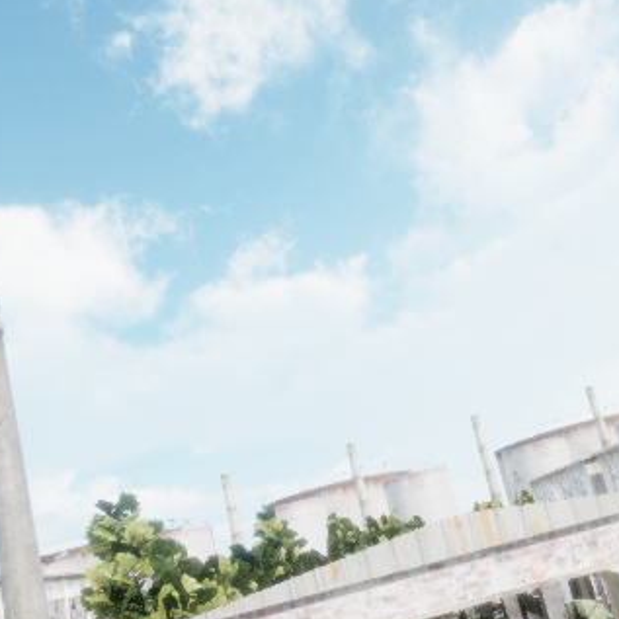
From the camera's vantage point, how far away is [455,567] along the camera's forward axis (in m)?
11.5

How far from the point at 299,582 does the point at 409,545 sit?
2238 millimetres

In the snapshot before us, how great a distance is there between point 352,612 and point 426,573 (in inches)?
64.9

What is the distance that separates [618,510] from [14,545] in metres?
10.7

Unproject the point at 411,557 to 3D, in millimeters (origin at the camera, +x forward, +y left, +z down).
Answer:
(11453, -1996, 4941)

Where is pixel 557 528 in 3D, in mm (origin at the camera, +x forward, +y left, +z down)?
(11385, -4986, 4441)

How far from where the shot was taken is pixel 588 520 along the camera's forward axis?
11.4 metres

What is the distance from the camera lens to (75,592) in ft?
183

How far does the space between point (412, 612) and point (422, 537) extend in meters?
1.47

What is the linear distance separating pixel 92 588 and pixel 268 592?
14476 millimetres

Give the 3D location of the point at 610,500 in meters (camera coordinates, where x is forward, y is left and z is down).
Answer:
(11.48, -6.14, 3.94)

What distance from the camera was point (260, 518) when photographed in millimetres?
60000

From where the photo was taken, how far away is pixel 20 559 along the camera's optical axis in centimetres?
588

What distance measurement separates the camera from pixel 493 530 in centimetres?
1150

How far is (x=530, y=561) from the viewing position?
1142 centimetres

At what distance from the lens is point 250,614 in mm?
11580

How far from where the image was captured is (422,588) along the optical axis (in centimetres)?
1143
